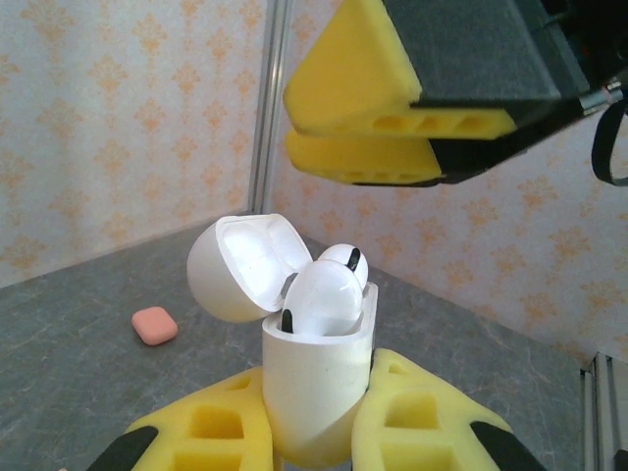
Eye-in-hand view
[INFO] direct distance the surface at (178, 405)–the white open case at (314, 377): 1.0 in
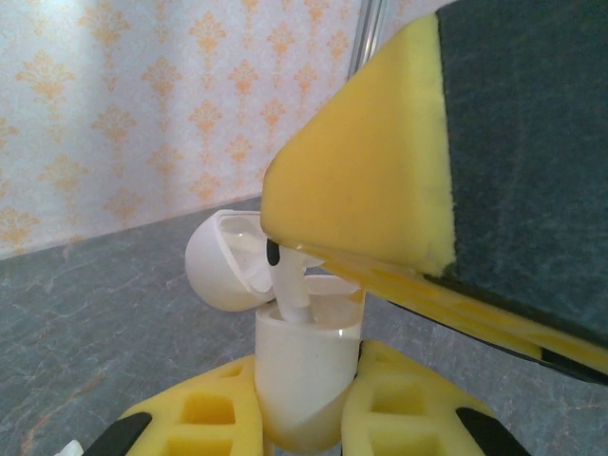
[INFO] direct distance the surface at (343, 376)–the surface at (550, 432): 17.2 in
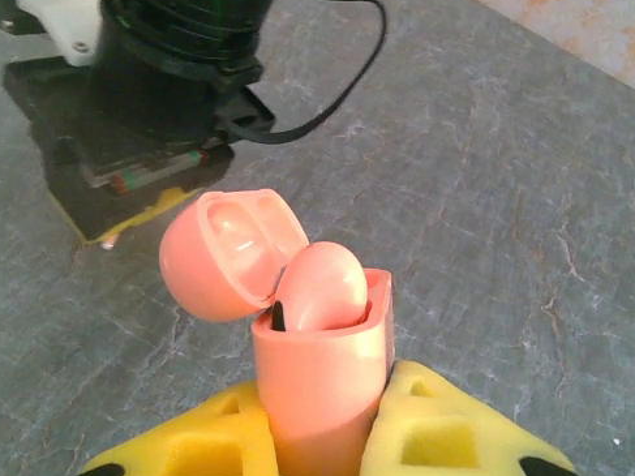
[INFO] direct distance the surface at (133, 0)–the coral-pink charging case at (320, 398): 6.0 in
